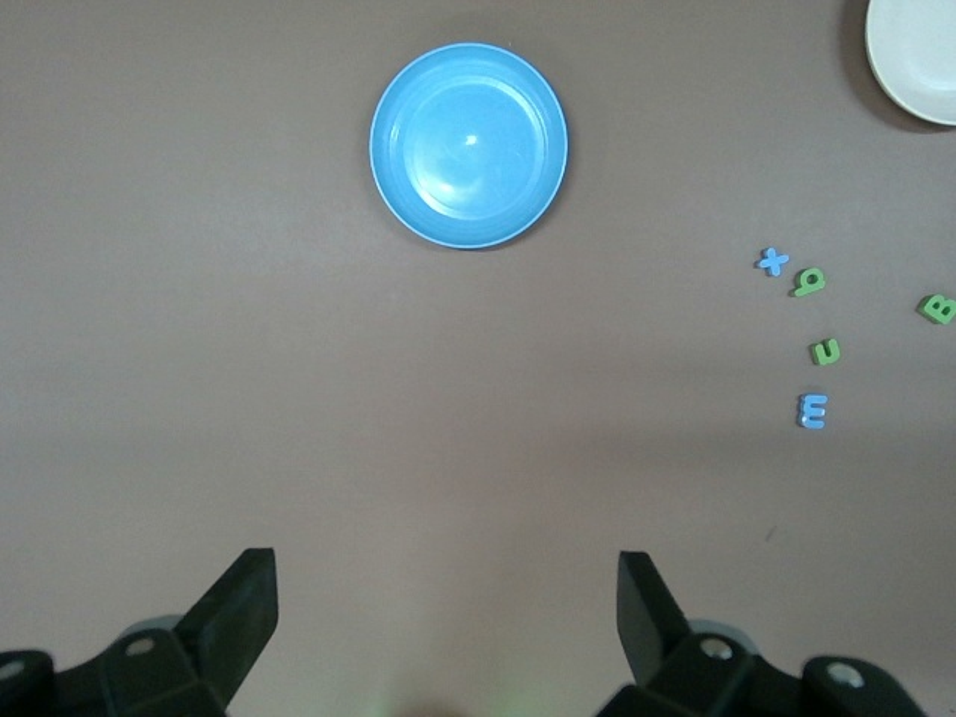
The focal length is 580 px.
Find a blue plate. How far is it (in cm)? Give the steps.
Position in the image: (469, 130)
Opposite edges: (397, 216), (540, 74)
Size in the image = √((540 - 397)² + (216 - 74)²) = 202 px
Actual size ≈ 20.0 cm
Depth = focal length × actual size / size in the image = 580 × 20.0 / 202 = 57.4 cm
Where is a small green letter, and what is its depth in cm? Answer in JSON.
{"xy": [934, 306], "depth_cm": 60.8}
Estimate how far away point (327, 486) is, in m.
0.66
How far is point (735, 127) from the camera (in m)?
0.59
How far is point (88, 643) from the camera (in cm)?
70.5
